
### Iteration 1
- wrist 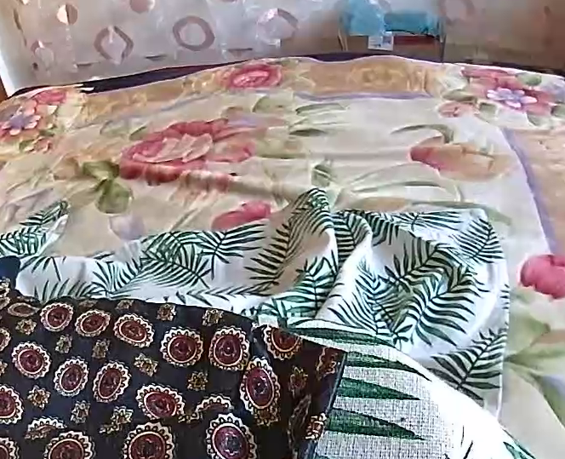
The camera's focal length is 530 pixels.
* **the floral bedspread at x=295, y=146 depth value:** 33.9 inches.
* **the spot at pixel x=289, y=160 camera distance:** 32.6 inches.
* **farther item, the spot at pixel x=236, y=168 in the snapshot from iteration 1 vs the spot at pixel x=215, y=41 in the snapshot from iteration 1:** The spot at pixel x=215, y=41 in the snapshot from iteration 1.
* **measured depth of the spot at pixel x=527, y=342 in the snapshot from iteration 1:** 18.9 inches.

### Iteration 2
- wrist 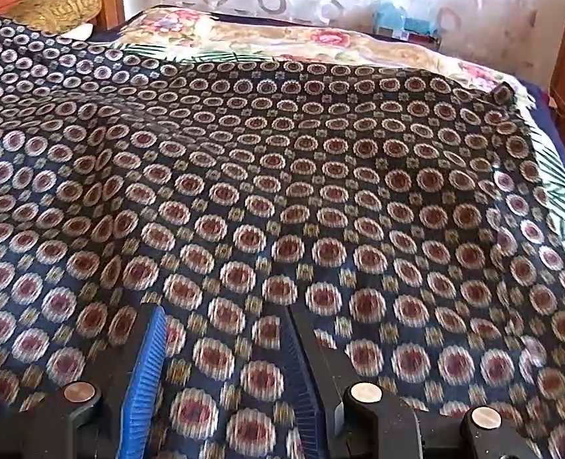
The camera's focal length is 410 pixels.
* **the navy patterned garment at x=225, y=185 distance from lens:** 9.0 inches.
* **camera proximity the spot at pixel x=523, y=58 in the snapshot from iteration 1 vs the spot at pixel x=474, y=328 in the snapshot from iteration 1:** The spot at pixel x=474, y=328 in the snapshot from iteration 1.
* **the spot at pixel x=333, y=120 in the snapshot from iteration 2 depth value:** 11.3 inches.
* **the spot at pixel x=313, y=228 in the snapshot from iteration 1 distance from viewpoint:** 22.9 inches.
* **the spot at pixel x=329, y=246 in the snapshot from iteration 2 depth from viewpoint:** 8.2 inches.
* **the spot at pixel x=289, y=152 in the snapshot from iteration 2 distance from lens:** 10.4 inches.
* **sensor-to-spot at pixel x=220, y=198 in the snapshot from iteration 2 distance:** 8.7 inches.
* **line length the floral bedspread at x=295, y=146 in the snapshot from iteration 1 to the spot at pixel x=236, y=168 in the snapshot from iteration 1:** 4.1 inches.
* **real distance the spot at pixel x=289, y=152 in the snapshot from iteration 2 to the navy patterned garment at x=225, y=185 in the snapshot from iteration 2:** 2.3 inches.
